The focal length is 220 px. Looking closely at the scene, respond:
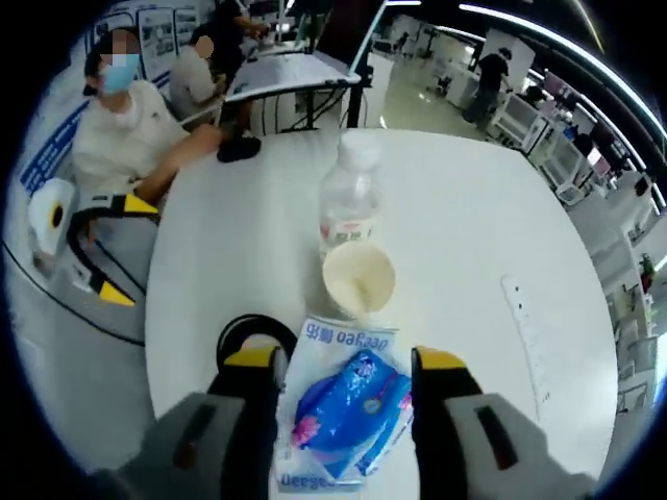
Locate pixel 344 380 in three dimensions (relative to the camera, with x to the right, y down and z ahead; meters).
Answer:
(0.002, 0.128, 0.192)

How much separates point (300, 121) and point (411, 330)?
1.858 meters

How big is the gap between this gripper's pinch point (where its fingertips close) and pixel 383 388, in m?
0.104

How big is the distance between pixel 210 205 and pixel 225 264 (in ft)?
0.421

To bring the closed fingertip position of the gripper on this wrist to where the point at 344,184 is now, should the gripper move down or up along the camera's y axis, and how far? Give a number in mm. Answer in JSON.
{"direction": "up", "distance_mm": 111}

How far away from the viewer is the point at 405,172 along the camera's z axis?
41.0 cm

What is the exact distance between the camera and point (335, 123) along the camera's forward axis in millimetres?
1762

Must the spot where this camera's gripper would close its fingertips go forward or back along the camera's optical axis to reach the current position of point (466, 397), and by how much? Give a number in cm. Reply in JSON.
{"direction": "back", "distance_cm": 7.2}

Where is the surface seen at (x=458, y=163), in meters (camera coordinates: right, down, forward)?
(0.294, -0.229, 0.466)

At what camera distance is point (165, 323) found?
0.218 m

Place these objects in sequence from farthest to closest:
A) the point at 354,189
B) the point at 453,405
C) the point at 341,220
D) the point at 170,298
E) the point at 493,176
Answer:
1. the point at 493,176
2. the point at 170,298
3. the point at 341,220
4. the point at 354,189
5. the point at 453,405

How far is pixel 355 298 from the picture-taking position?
0.720 feet

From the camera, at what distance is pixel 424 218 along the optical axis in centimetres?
35.2

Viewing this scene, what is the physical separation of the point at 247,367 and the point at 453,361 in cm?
9.3

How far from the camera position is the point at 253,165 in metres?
0.383

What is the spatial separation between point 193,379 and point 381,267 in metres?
0.267

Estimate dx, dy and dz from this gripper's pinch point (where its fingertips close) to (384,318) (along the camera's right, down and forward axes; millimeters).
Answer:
(41, 26, 133)

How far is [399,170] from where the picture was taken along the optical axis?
412 mm

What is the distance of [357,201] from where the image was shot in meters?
0.181

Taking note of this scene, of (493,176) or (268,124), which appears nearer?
(493,176)

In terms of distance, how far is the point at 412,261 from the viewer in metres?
0.306

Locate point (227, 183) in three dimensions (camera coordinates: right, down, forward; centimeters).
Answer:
(-21.4, -12.9, 35.2)

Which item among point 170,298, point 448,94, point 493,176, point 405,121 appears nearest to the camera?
point 170,298

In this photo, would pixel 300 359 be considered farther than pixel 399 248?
No

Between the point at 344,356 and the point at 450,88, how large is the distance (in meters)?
4.427

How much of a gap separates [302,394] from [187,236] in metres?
0.291

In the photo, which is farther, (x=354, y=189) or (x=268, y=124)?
(x=268, y=124)
